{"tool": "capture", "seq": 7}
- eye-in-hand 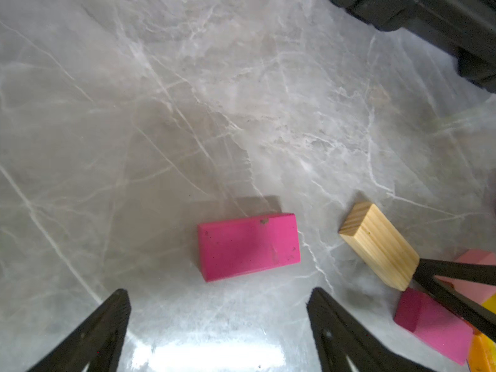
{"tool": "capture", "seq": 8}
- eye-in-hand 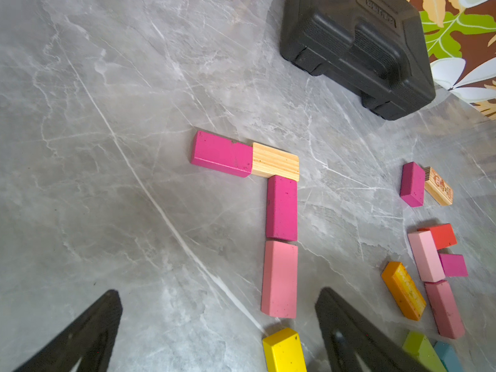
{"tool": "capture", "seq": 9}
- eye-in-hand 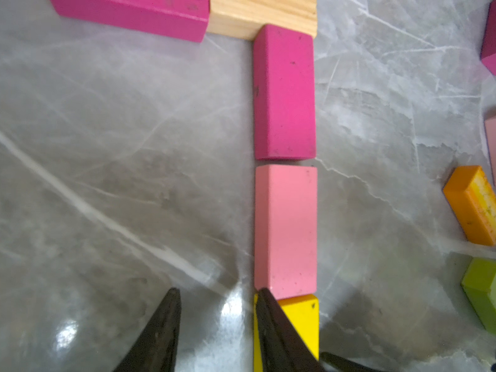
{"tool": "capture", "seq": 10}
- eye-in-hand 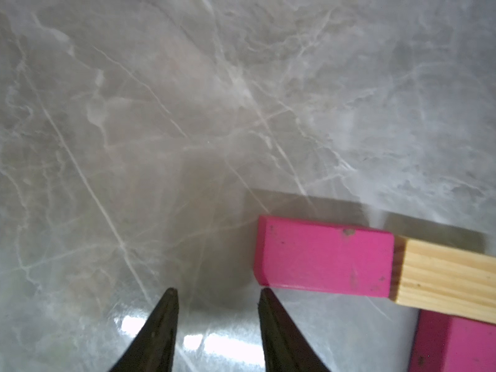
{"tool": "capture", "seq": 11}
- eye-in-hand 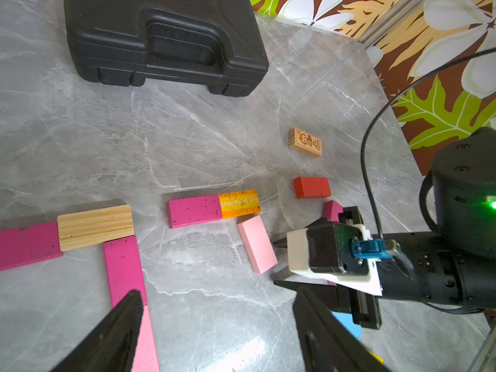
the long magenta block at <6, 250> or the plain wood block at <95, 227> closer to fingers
plain wood block
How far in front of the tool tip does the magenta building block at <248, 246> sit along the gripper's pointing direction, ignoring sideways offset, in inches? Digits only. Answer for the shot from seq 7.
1.2
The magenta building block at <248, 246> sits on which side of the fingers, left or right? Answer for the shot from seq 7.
right
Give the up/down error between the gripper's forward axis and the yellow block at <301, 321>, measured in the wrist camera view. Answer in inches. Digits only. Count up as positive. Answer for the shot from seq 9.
-0.6
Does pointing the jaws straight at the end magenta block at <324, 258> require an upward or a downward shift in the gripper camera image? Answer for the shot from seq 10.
up
